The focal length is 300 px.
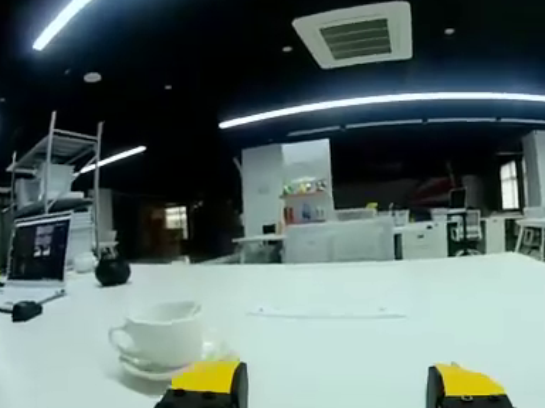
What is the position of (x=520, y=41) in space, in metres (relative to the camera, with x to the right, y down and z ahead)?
(2.288, -1.722, 1.867)

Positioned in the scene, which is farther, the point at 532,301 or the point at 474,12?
the point at 474,12

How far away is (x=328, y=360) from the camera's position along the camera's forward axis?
0.316 meters

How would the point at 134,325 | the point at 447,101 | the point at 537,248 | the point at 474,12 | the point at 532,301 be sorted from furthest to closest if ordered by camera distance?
the point at 447,101 > the point at 537,248 > the point at 474,12 > the point at 532,301 > the point at 134,325

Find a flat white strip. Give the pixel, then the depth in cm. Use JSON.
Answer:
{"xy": [325, 312], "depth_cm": 50.7}

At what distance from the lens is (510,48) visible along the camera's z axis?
6.682 ft

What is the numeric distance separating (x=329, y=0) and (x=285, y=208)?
2.914 metres

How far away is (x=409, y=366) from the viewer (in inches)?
10.47

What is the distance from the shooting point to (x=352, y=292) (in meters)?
0.616

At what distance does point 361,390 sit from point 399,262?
75.7cm

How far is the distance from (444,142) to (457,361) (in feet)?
17.425

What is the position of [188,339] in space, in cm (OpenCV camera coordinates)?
(-9.9, 14.5, 29.9)

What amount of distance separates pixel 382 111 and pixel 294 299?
4408 millimetres

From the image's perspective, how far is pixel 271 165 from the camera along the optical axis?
586.7 centimetres

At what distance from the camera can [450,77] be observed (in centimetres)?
289.9

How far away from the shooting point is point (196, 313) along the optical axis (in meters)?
0.325

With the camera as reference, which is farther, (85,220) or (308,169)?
(308,169)

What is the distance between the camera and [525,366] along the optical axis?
0.187m
